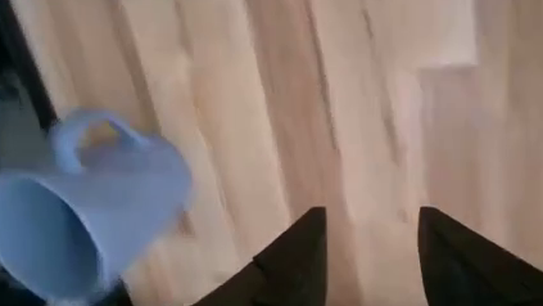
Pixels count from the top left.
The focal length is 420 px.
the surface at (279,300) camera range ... 2.4 inches.
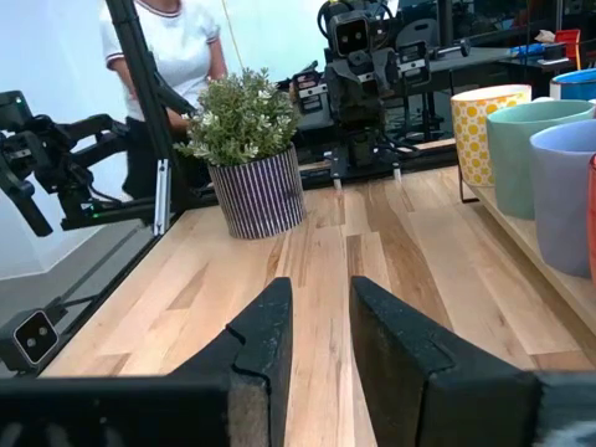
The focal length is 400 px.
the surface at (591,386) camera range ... 1.4 inches.
